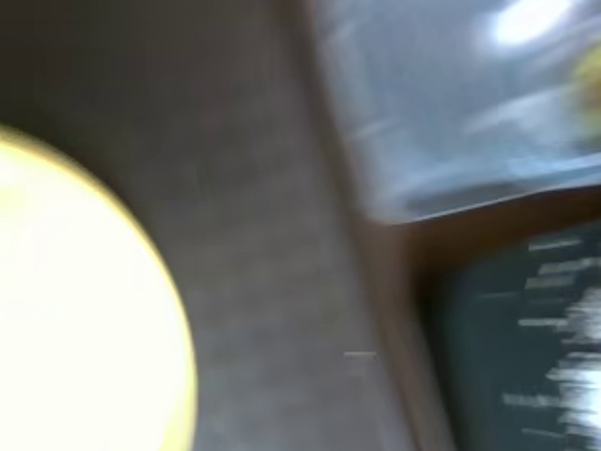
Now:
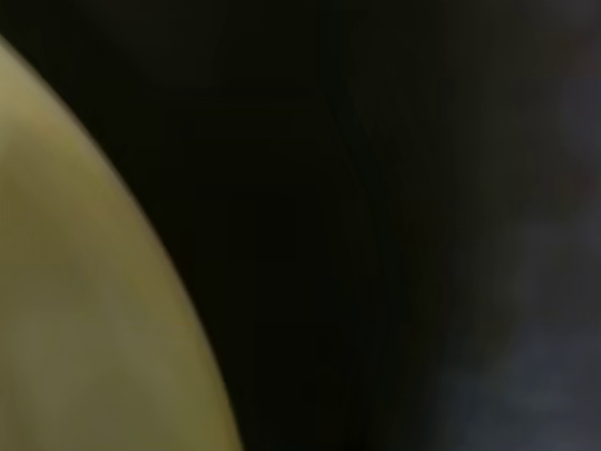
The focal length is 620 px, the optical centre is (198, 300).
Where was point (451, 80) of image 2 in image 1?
[235, 217]
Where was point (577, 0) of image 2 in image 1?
[272, 193]
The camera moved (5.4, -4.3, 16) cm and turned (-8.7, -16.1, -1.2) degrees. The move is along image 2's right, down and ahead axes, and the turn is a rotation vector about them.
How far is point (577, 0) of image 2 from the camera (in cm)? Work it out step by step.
Same point in image 1: (272, 193)
Lens distortion: small
Without the rotation = (272, 193) rotated by (8.7, 16.1, 1.2) degrees = (471, 83)
Parallax in x = 471 - 577 = -106 px
Pixels from centre = 471 - 198 = 273 px
Depth = (focal length × move right - pixels from centre × move ahead) / parallax = (620 × 5.4 - 273 × 16) / (-106) = (3348 - 4368) / (-106) = -1020 / (-106) = 9.6 cm
